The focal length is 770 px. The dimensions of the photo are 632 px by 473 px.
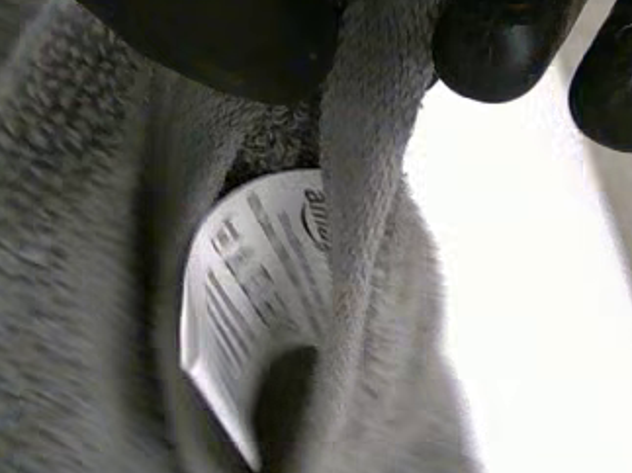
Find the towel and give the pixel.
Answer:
(24, 337)

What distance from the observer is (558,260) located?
526mm

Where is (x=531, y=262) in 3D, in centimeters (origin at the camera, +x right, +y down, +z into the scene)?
(13.9, 1.7, 49.1)

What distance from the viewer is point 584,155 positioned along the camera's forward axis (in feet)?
2.103

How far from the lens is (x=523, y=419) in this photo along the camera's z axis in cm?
42.0

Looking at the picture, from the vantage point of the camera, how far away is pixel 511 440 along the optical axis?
404 millimetres

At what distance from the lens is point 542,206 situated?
536 mm

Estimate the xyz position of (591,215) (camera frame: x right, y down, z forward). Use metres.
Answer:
(0.223, -0.016, 0.608)

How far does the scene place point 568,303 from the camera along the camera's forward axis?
0.514m

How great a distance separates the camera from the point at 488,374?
406 mm

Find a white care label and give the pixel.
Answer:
(249, 290)

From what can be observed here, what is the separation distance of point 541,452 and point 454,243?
0.123 metres

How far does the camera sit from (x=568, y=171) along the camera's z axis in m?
0.598
